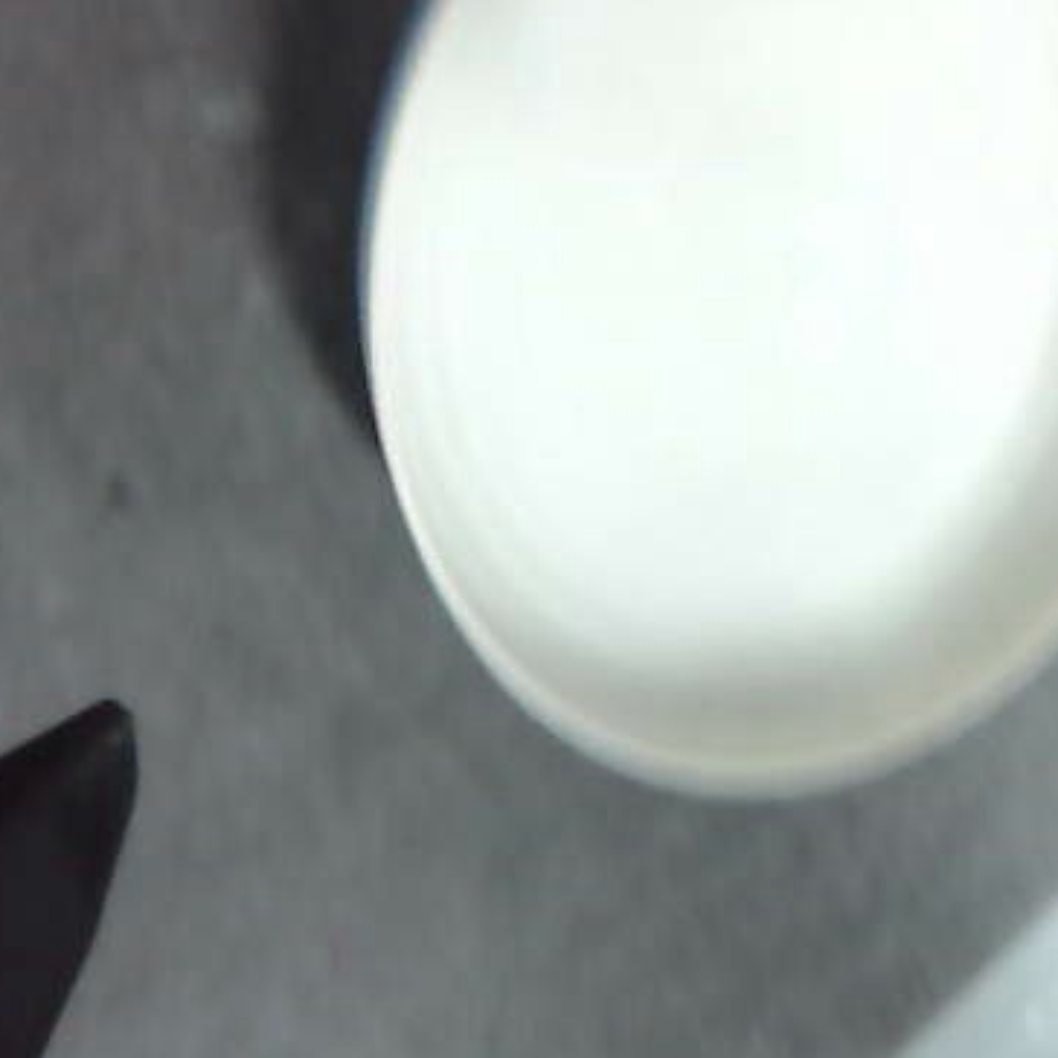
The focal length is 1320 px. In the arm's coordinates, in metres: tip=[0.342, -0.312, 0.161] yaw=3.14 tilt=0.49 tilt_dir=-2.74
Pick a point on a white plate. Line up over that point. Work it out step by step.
White plate: at (797, 222)
Spot straight below the gripper: (315, 466)
Gap right in the picture ≈ 0.097 m
Gap up in the picture ≈ 0.042 m
Picture right, in the arm's axes = (cos(yaw), sin(yaw)) = (cos(3.14), sin(3.14)) = (-1.000, 0.002)
Picture up, in the arm's axes = (-sin(yaw), cos(yaw)) = (-0.002, -1.000)
Move = gap right × picture right + gap up × picture up = 0.097 × (-1.000, 0.002) + 0.042 × (-0.002, -1.000) = (-0.097, -0.042) m
New position = tip + move = (0.342, -0.312) + (-0.097, -0.042) = (0.245, -0.354) m
Distance to move = √((-0.097)² + (-0.042)²) = 0.106 m
Lined up already (within 0.02 m)? 0.106 ≥ 0.02, so no
